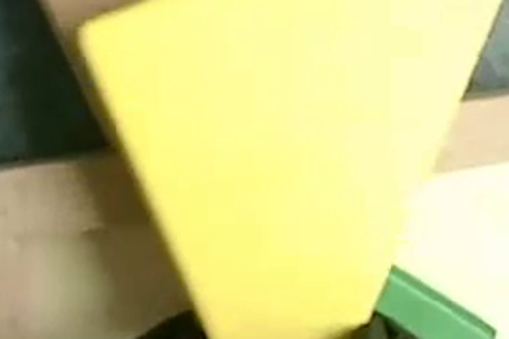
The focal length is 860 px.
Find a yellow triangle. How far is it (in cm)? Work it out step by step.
Position in the image: (283, 92)
Edge pixels: (83, 31), (426, 175)
Apparent size = sqrt((426 - 83)**2 + (175 - 31)**2) = 372 px
True size ~ 4.8 cm
Depth = focal length * true size / apparent size = 860 * 4.8 / 372 = 11.1 cm
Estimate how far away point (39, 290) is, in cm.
12.0
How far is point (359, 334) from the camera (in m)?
0.12
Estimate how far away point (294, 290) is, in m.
0.11
